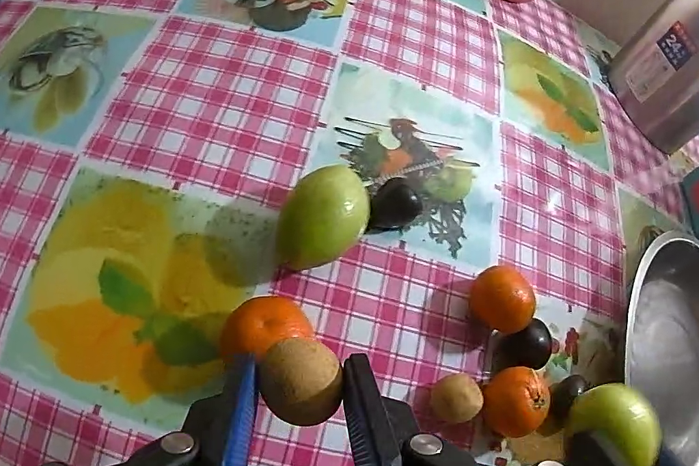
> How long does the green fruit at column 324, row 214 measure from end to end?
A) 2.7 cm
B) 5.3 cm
B) 5.3 cm
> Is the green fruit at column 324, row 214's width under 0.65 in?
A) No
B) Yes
A) No
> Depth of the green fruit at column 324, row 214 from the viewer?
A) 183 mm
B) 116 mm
A) 183 mm
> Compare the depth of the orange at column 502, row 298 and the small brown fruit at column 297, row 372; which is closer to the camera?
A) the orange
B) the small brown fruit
B) the small brown fruit
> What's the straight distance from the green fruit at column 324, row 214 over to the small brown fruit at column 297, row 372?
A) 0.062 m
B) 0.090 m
B) 0.090 m
